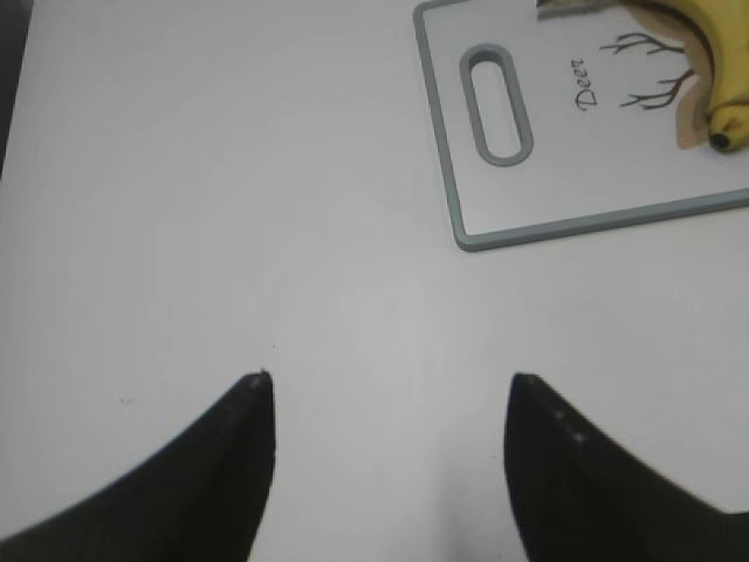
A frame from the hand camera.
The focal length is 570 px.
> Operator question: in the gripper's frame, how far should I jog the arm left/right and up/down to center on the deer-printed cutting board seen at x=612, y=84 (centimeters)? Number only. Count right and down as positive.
[16.5, -4.7]
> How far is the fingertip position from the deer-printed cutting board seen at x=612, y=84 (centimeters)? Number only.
37.5
